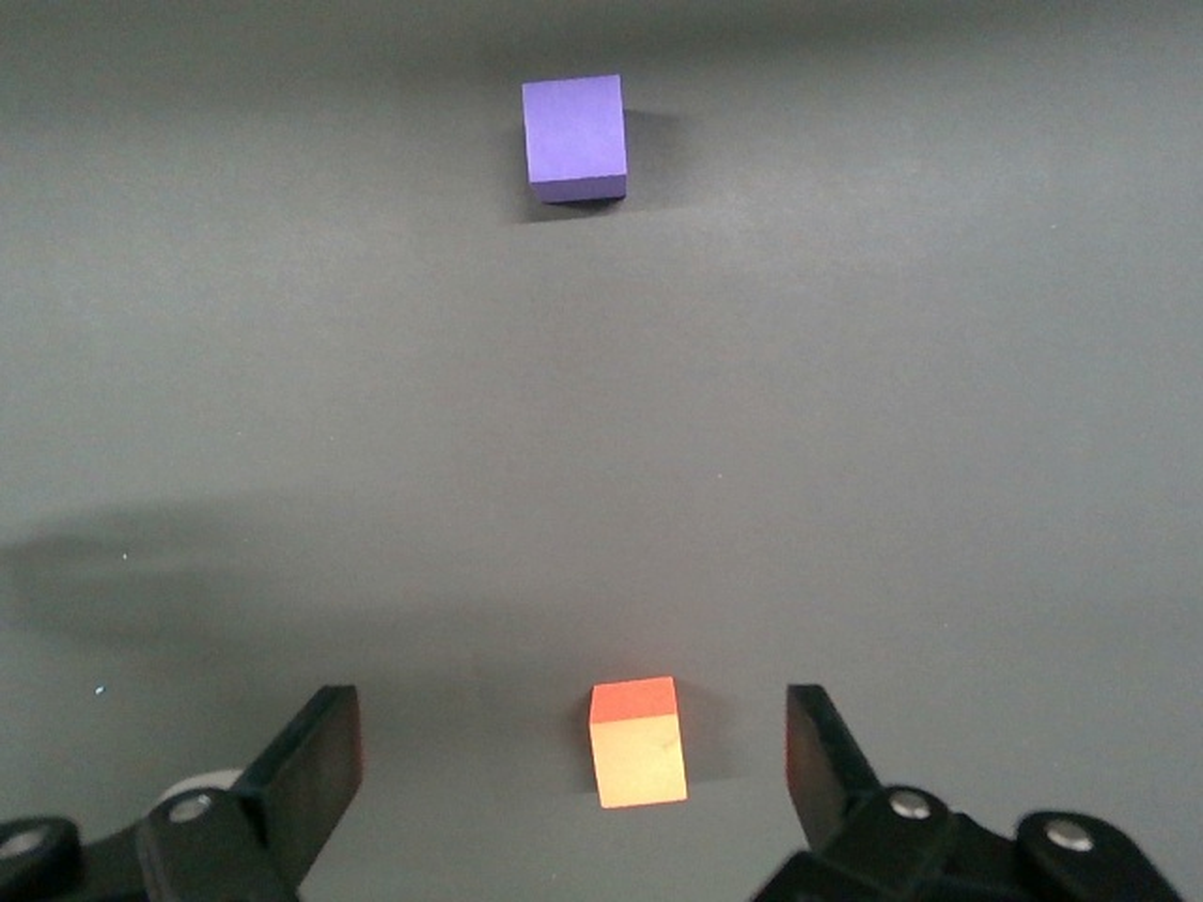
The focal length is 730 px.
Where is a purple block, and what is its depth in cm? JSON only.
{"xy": [574, 117], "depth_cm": 45.3}
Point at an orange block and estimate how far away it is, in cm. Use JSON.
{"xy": [632, 715], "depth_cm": 49.9}
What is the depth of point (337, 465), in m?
0.54
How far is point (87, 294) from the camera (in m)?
0.53
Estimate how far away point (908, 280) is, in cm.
51.0
